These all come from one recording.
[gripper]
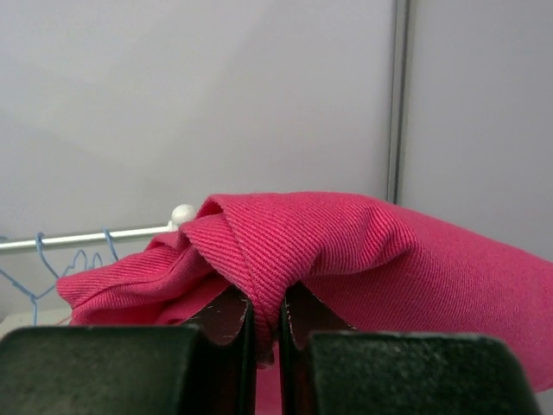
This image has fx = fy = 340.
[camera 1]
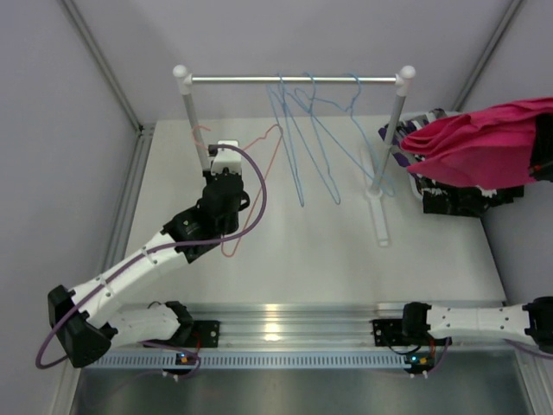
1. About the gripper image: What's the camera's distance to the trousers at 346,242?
approx. 11.2 centimeters
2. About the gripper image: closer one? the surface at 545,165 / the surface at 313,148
the surface at 545,165
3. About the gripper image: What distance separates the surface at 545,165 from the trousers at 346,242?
approx. 39.1 centimeters
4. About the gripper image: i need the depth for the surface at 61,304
approx. 98.7 centimeters
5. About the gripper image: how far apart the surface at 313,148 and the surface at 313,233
approx. 68.3 centimeters
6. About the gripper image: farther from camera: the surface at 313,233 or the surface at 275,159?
the surface at 275,159
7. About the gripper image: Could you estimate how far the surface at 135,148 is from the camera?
approx. 74.7 centimeters
